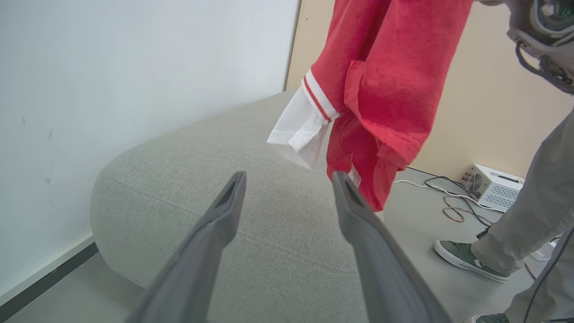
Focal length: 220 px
The range from the camera to the white box at 491,186 is 113.0cm.
Looking at point 112,19 and point 189,91, what sits nearer the lens is point 112,19.
The distance from the camera to point 404,189 is 120.7cm.
In this image, the depth of point 481,123 is roughly 121.9cm.
Comparing point 425,33 and point 144,37, the more distant object is point 144,37.
distance from the white box at 491,186 to point 88,162 is roughly 168.8cm
